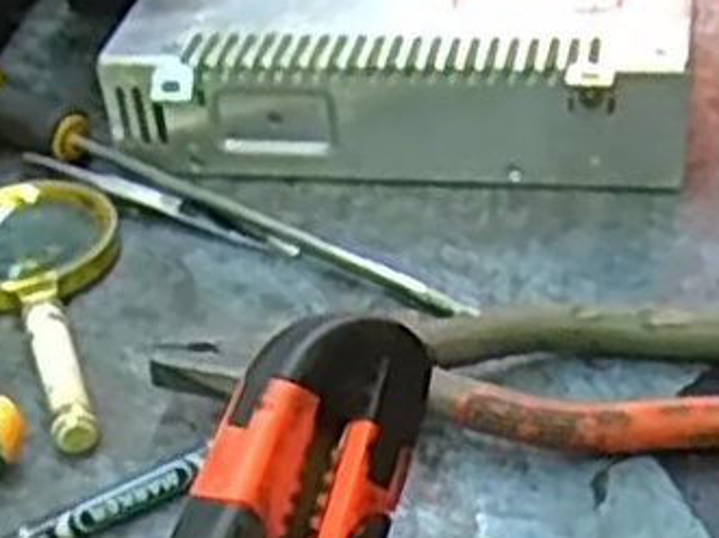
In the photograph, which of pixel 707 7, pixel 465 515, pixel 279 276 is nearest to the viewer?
pixel 465 515

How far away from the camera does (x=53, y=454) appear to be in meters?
0.44

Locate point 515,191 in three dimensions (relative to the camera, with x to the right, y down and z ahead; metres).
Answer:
(0.057, -0.028, 0.543)

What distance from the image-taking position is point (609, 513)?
411 millimetres

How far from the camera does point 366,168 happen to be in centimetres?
55.6

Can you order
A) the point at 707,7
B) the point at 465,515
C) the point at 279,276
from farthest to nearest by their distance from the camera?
the point at 707,7 → the point at 279,276 → the point at 465,515

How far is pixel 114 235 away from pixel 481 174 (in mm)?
137

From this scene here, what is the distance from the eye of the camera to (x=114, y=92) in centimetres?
56.2

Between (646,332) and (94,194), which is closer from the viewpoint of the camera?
(646,332)

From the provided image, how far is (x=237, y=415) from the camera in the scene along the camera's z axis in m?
0.25

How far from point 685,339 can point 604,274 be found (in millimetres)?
54

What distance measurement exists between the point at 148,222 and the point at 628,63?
0.18m

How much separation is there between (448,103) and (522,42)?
0.118 feet

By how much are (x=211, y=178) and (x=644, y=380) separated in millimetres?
196

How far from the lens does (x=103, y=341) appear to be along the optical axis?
0.49m

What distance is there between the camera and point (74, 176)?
1.845ft

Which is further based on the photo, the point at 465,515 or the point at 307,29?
the point at 307,29

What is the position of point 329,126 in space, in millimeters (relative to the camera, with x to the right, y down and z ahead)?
(-11, -53, 549)

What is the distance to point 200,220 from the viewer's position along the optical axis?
1.770ft

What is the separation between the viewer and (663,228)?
0.52 metres

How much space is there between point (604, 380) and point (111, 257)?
185 mm

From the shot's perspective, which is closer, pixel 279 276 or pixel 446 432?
pixel 446 432

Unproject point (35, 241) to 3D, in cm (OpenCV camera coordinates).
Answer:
(-11.9, -1.0, 53.8)
